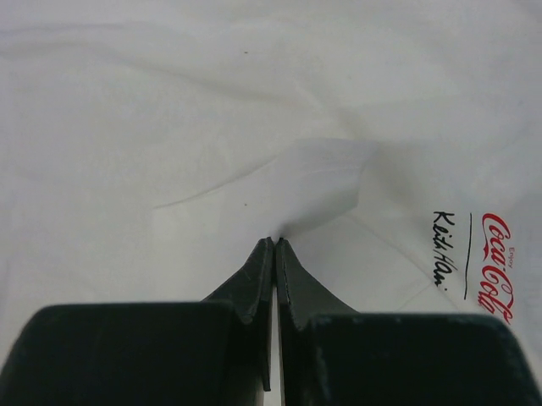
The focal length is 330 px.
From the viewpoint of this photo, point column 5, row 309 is 29.6 cm away.
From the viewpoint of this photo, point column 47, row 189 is 26.9 cm away.
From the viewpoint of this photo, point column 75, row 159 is 25.9 cm away.
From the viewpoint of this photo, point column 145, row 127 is 24.3 cm away.
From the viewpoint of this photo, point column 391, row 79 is 20.2 cm away.
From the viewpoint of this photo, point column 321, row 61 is 21.0 cm away.
